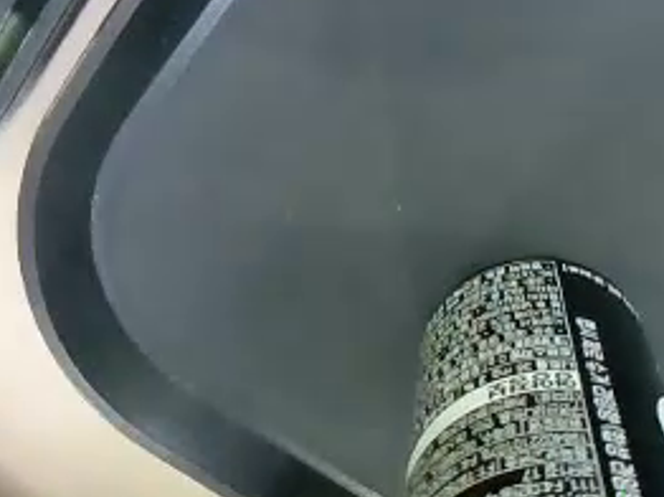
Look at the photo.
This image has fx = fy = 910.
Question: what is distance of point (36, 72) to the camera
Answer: approx. 7.9 in

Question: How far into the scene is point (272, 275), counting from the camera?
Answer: approx. 8.4 in

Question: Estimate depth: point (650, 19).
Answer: approx. 7.3 in

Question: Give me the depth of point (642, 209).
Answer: approx. 7.9 in

